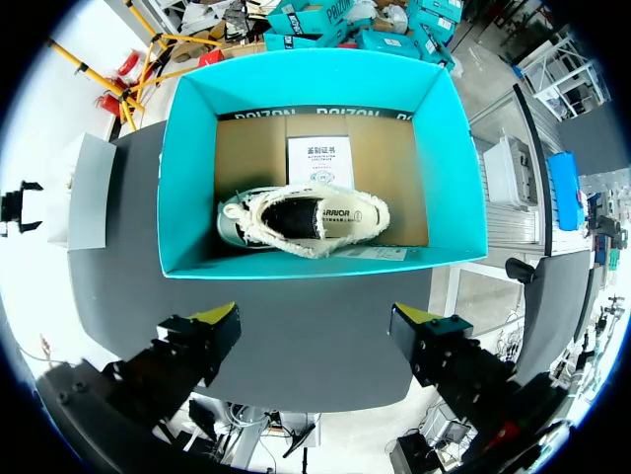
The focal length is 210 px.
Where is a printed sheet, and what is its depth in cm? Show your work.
Pixel: (319, 160)
Edge pixels: (288, 162), (351, 162)
Apparent size = 351 - 288 = 63 px
Real size ≈ 11.0 cm
Depth = focal length · real size / apparent size = 210 · 11.0 / 63 = 36.7 cm
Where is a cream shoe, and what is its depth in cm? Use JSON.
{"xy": [305, 219], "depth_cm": 26.6}
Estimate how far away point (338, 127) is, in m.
0.34
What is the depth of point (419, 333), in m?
0.08
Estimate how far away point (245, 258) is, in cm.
29.0
